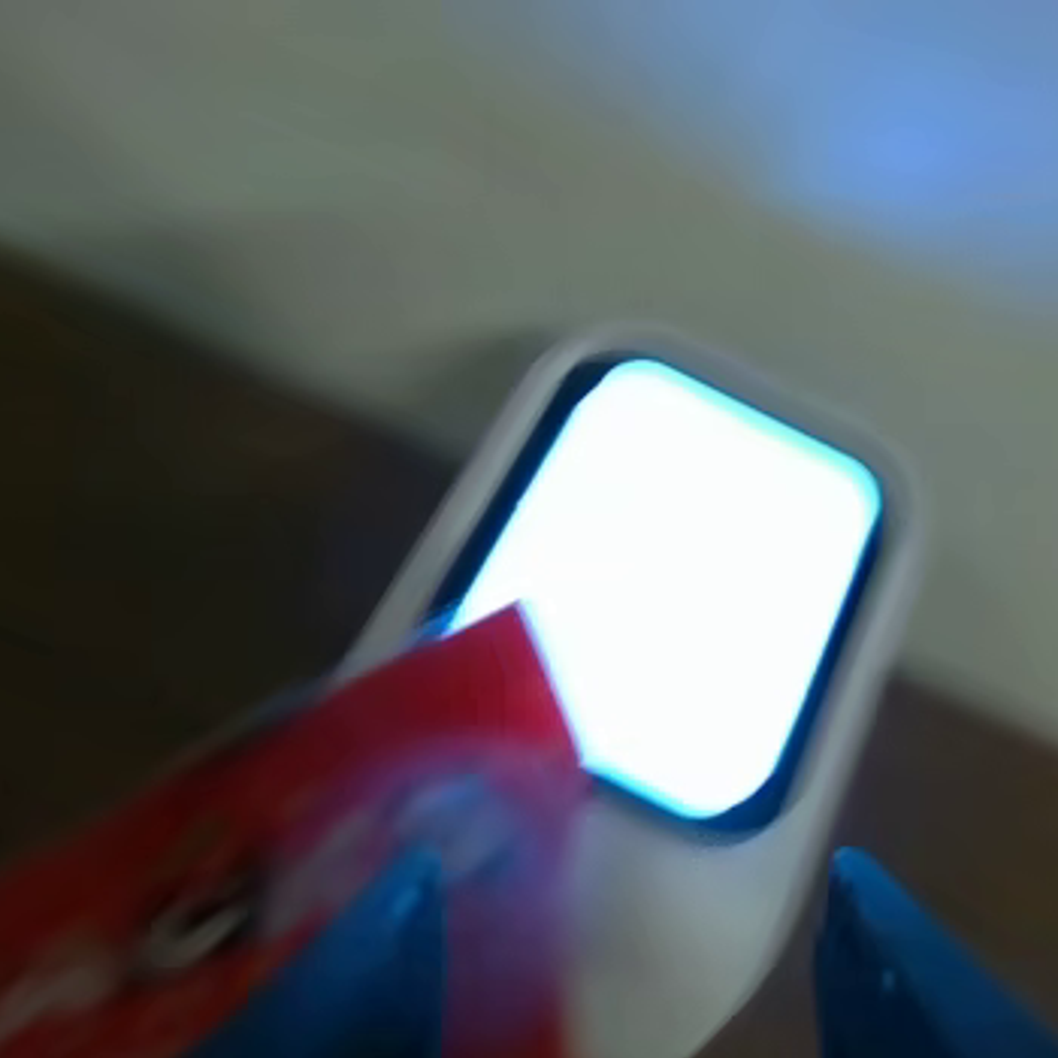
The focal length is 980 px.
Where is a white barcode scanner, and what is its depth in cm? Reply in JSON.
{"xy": [684, 512], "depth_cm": 21.3}
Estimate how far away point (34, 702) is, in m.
0.23
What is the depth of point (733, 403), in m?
0.24
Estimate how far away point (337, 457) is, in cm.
30.1
